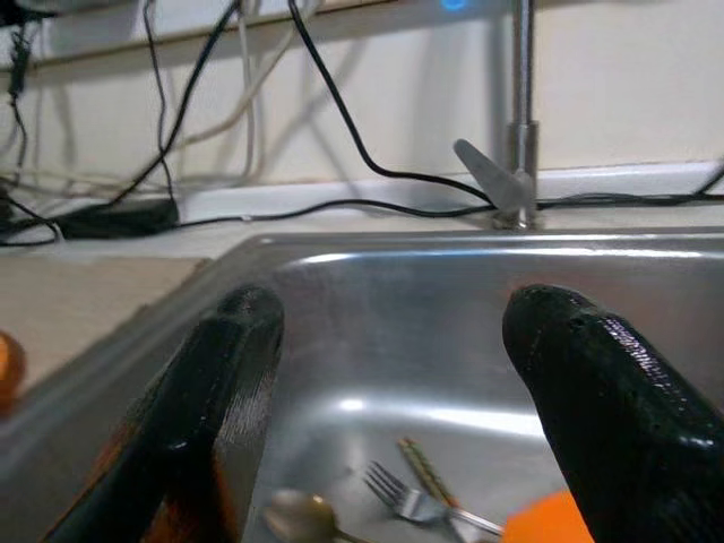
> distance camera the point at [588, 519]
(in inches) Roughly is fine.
3
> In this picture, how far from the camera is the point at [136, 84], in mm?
515
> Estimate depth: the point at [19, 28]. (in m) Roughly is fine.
0.51
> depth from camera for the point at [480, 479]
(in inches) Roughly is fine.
14
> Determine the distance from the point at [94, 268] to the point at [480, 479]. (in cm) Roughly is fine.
41
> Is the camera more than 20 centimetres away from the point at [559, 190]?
Yes.
